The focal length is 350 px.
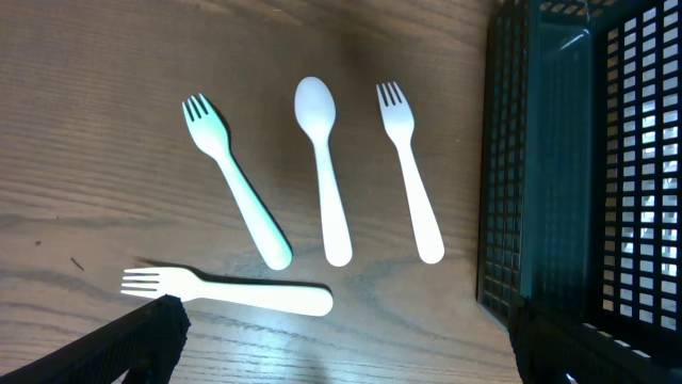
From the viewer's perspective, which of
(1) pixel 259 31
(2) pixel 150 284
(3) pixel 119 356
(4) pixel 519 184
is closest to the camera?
(3) pixel 119 356

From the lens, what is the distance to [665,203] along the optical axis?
0.817 ft

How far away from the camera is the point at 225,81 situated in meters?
0.288

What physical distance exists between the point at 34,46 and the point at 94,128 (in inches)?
3.19

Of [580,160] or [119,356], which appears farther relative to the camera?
[580,160]

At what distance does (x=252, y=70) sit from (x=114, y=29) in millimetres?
116

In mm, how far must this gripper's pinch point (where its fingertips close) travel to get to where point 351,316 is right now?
204

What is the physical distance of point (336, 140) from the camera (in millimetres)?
294

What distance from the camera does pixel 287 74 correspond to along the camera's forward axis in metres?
0.294

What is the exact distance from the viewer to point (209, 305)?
0.277 metres

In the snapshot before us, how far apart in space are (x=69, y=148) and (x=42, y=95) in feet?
0.158

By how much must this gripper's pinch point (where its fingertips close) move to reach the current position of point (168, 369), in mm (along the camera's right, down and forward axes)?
(-44, 12, -6)

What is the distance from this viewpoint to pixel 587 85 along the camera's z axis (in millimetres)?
315

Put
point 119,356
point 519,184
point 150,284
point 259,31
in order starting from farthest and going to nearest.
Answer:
point 259,31, point 150,284, point 519,184, point 119,356

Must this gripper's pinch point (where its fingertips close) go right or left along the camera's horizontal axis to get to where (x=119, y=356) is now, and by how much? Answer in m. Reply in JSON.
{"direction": "left", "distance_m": 0.045}

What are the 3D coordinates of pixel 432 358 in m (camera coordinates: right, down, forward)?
(0.075, 0.140, 0.291)

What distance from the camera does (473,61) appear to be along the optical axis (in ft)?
1.018

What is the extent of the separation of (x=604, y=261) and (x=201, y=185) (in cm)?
34.5

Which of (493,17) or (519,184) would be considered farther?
(493,17)

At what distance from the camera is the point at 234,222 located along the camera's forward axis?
282mm

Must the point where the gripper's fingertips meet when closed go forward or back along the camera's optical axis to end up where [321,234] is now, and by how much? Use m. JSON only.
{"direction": "forward", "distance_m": 0.193}

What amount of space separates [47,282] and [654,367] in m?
0.353

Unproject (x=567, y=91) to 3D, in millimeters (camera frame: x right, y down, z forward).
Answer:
(204, -93, 313)

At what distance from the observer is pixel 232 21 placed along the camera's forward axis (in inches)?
11.49

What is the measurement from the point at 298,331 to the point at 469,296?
5.82 inches

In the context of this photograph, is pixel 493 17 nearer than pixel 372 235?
No

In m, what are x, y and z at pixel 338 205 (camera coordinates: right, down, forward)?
(-0.004, 0.010, 0.290)
